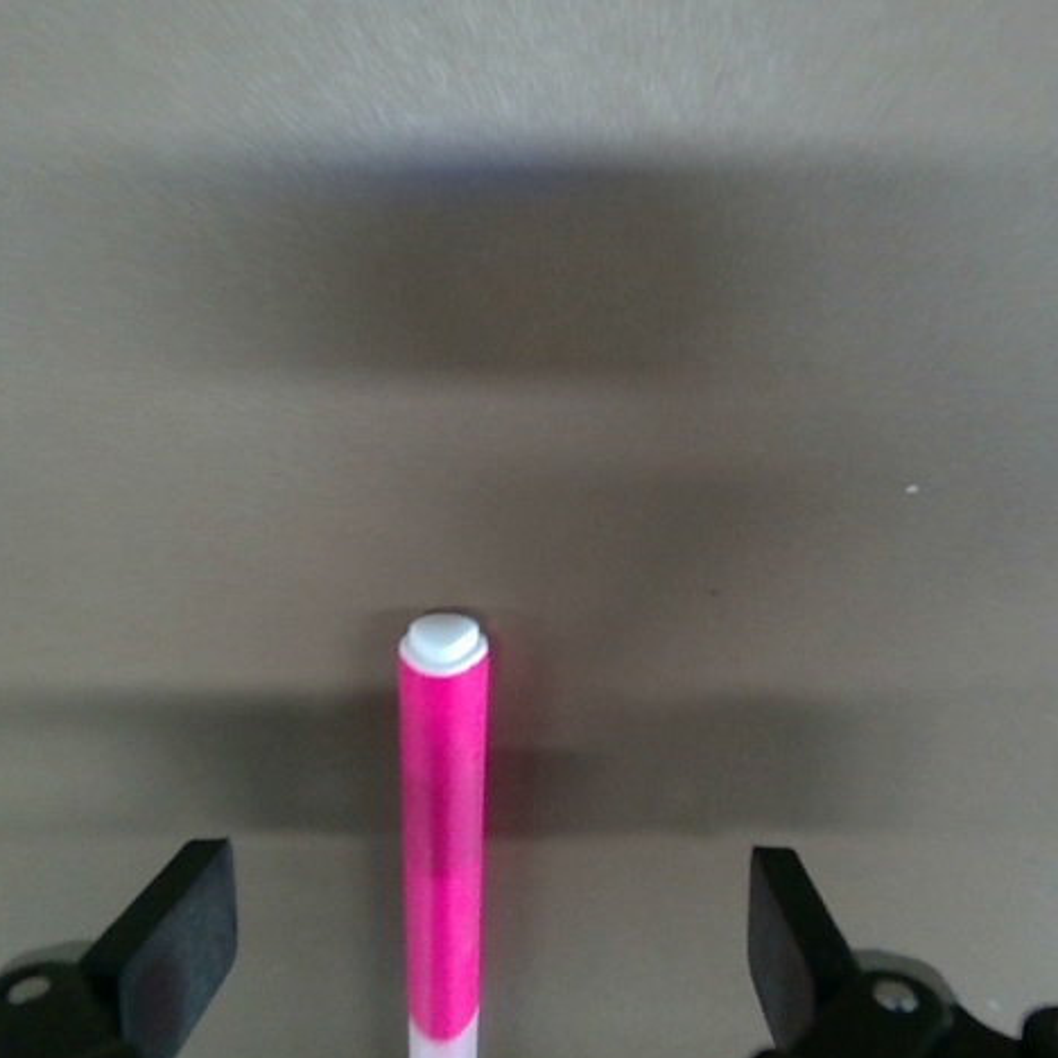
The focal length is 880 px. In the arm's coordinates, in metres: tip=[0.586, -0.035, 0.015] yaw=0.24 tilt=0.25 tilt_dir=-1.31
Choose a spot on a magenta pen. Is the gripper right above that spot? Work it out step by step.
Magenta pen: at (441, 848)
Where the gripper would land: (503, 807)
Error right in the image ~ -0.012 m
Error up in the image ~ -0.001 m
Image right, in the arm's axes = (cos(yaw), sin(yaw)) = (cos(0.24), sin(0.24)) = (0.971, 0.238)
Image up, in the arm's axes = (-sin(yaw), cos(yaw)) = (-0.238, 0.971)
Move = error right * image right + error up * image up = -0.012 * (0.971, 0.238) + (-0.001) * (-0.238, 0.971) = (-0.011, -0.004) m
Goal = tip + move = (0.586, -0.035) + (-0.011, -0.004) = (0.575, -0.039) m
Length of the move = sqrt((-0.011)**2 + (-0.004)**2) = 0.012 m
Lined up (within 0.02 m)? 0.012 < 0.02, so yes
